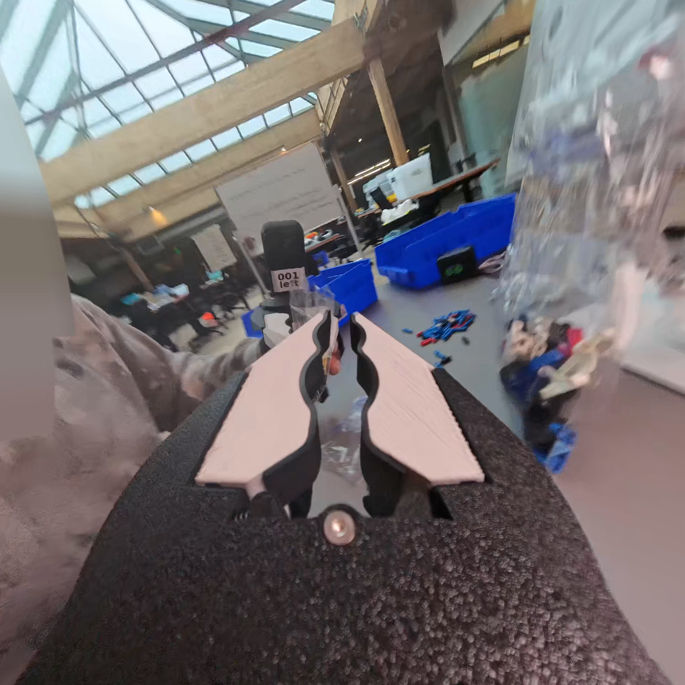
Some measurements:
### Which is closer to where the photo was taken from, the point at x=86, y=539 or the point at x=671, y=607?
The point at x=671, y=607, I think.

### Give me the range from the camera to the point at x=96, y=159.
The point at x=96, y=159 sits about 438.3 cm away.

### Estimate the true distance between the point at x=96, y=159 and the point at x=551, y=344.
Estimated: 635.1 cm.

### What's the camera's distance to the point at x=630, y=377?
24.7 cm, roughly.

